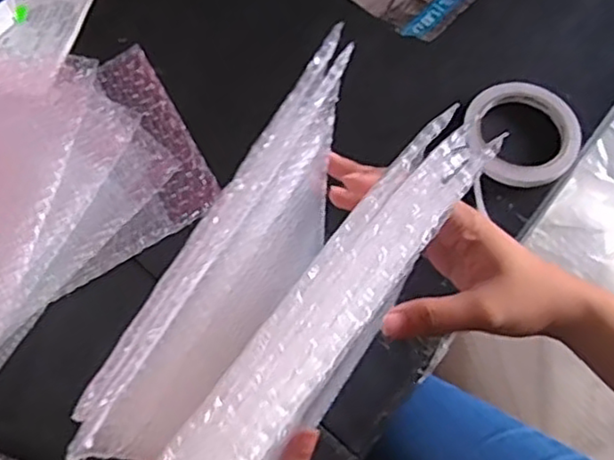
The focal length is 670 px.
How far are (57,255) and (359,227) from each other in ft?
1.228

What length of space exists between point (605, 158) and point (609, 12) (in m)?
0.395

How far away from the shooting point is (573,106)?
604 millimetres

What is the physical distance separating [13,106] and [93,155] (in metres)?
0.090

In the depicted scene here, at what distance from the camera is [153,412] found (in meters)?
0.297

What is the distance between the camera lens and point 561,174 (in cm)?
59.2

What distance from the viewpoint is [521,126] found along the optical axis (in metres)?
0.606

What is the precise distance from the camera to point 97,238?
566 millimetres

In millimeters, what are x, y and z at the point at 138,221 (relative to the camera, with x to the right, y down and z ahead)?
(-141, -8, 567)

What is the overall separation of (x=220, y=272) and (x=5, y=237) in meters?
0.301

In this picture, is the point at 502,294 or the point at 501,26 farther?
the point at 501,26

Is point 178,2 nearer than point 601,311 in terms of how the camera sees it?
No

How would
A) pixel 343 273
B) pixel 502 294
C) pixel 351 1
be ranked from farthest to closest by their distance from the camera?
pixel 351 1
pixel 502 294
pixel 343 273

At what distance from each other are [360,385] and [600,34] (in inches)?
16.36

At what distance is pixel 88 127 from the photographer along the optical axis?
57.2 centimetres

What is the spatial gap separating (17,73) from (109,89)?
0.269 feet

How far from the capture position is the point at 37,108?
584 millimetres

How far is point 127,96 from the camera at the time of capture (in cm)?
60.6

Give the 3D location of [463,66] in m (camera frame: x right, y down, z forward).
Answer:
(0.149, -0.157, 0.632)

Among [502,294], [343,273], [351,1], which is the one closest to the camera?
[343,273]

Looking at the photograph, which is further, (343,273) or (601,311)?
(601,311)

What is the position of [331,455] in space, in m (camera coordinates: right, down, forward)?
(0.018, 0.163, 0.508)

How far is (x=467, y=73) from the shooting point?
0.627 m
